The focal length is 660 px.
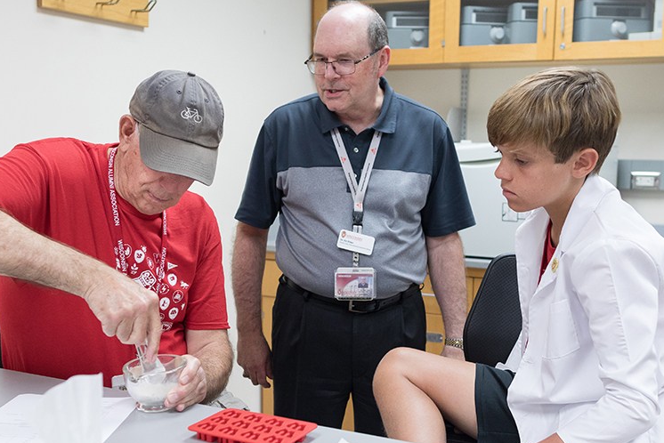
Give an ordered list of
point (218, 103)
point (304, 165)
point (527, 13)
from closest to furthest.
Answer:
1. point (218, 103)
2. point (304, 165)
3. point (527, 13)

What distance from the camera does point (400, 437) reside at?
4.35 feet

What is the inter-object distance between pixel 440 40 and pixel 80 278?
96.9 inches

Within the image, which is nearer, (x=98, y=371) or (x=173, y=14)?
(x=98, y=371)

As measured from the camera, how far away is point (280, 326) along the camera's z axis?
2.01 meters

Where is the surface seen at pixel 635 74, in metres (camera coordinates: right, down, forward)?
(1.37, -0.66, 3.07)

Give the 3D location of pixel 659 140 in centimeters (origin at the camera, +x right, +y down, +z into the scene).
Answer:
(148, -36, 306)

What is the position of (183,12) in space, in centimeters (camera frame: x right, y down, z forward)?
(-58, -81, 257)

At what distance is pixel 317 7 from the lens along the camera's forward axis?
134 inches

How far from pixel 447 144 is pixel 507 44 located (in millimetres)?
1230

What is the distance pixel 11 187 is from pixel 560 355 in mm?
1063

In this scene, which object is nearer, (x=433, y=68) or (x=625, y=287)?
(x=625, y=287)

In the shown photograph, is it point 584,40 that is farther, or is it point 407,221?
point 584,40

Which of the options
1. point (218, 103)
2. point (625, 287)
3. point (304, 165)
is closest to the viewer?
point (625, 287)

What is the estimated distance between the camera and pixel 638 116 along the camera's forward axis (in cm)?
309

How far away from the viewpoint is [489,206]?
2.64 m

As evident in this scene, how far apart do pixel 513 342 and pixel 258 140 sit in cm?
93

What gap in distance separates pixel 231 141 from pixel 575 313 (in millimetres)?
1957

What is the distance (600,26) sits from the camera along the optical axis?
112 inches

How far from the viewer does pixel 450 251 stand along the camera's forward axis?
2015 millimetres

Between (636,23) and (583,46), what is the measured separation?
0.21m

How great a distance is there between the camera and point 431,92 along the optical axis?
3.47m

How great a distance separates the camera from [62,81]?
207 centimetres
